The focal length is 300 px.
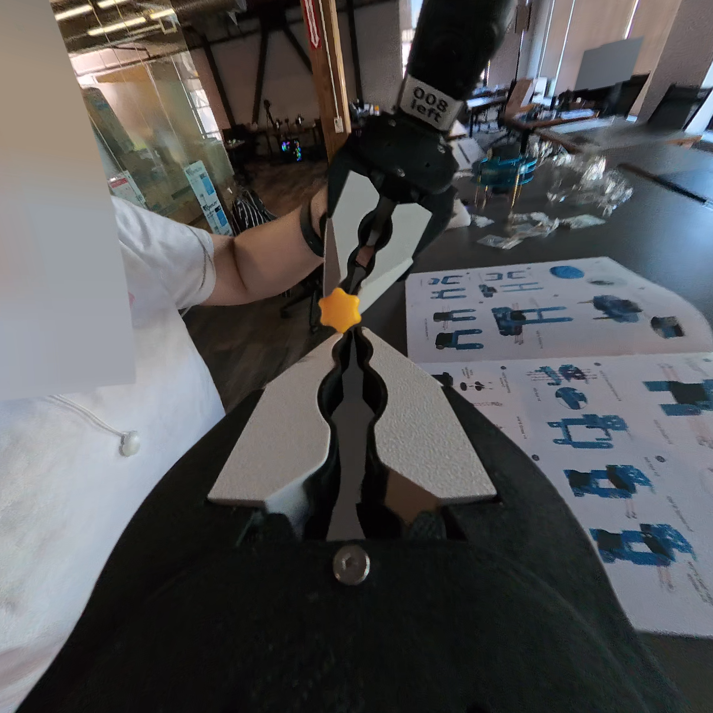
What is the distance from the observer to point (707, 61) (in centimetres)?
333.2

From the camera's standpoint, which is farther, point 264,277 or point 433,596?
point 264,277

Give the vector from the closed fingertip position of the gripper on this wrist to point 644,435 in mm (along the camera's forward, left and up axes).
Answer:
(80, -226, -75)

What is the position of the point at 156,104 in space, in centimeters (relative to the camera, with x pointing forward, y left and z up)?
(274.2, 183.7, 230.6)

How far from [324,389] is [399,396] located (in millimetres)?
24

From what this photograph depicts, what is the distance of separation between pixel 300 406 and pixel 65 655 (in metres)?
0.06

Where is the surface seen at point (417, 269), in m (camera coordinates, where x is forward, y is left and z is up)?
(0.488, -0.099, 0.143)

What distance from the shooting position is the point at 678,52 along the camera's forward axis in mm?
3665

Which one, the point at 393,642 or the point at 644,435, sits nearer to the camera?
the point at 393,642

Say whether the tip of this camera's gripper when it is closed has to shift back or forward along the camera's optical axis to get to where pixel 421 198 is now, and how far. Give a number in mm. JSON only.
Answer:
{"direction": "forward", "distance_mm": 62}

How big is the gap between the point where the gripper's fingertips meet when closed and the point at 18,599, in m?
0.26

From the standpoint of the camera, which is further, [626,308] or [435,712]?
[626,308]

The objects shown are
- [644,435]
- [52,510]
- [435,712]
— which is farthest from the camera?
[644,435]

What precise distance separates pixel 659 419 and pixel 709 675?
0.521ft

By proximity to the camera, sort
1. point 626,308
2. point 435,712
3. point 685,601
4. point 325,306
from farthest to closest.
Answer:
point 626,308 → point 685,601 → point 325,306 → point 435,712

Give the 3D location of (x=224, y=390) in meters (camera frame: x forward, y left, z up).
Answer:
(2.020, 0.889, -0.232)

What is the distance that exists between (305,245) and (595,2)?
8257 millimetres

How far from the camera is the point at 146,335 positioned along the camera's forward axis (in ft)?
0.97

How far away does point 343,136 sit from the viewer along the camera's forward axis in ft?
11.01

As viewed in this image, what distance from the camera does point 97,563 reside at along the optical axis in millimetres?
215

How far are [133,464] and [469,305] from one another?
38.7 centimetres

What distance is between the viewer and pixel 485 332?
1.097 ft

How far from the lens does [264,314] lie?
2.68 m

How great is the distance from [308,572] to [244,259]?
0.43 m

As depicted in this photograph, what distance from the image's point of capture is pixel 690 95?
2308mm

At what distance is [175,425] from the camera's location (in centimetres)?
29.9

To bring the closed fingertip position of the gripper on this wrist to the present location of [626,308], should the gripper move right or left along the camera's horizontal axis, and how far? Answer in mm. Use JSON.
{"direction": "right", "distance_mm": 289}
